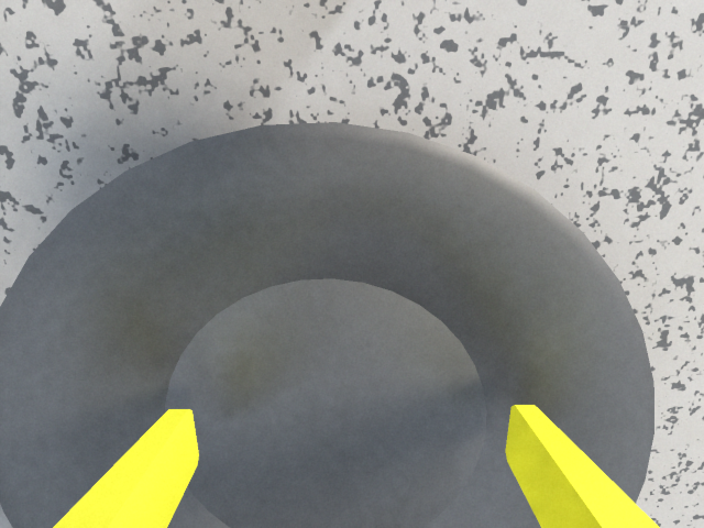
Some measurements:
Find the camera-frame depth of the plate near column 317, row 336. 0.095 meters
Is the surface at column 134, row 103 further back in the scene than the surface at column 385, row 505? No
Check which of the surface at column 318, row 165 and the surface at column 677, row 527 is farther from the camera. The surface at column 677, row 527
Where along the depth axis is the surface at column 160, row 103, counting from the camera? 0.084 meters
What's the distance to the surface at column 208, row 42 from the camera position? 0.081 meters
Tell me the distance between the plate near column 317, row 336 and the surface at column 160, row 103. 0.068 meters
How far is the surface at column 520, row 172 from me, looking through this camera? 0.089 meters
